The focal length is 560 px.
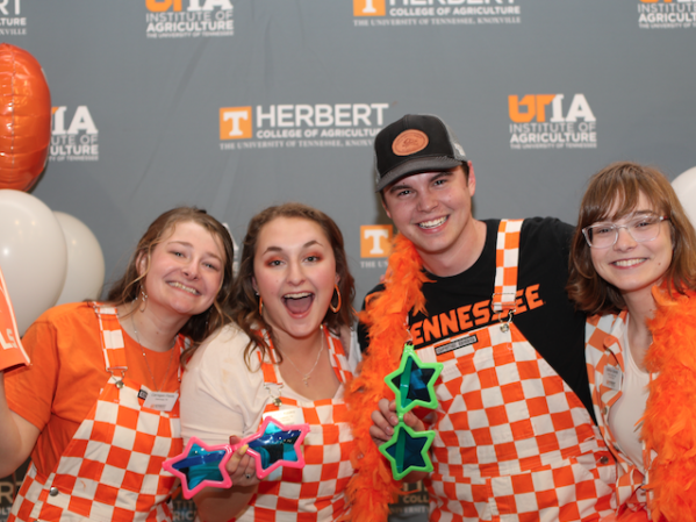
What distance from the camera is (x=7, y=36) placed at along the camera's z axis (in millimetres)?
2759

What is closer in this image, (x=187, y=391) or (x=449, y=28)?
(x=187, y=391)

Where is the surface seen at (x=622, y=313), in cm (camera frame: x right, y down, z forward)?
(86, 16, 167)

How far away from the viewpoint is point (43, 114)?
236 cm

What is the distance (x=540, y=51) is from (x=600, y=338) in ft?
5.04

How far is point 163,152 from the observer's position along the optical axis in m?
2.68

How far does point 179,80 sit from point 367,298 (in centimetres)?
145

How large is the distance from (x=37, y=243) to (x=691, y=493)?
226cm

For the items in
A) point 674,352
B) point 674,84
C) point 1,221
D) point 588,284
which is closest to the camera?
point 674,352

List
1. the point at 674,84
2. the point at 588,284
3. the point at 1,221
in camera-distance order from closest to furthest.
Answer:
1. the point at 588,284
2. the point at 1,221
3. the point at 674,84

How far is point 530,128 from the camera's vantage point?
2593 millimetres

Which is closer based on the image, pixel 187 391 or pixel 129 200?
pixel 187 391

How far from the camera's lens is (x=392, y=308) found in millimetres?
1875

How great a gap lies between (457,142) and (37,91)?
1.71 metres

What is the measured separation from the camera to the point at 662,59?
255 centimetres

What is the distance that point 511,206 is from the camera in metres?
2.61

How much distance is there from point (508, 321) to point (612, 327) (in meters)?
0.32

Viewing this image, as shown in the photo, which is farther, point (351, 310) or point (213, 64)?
point (213, 64)

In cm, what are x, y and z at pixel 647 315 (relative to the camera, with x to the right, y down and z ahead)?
(87, 16, 156)

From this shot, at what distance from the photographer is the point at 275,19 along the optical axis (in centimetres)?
264

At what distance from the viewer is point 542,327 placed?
173 centimetres

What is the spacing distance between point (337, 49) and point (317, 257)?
1265mm

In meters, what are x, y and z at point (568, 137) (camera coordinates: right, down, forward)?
(1.05, -0.59, 2.58)
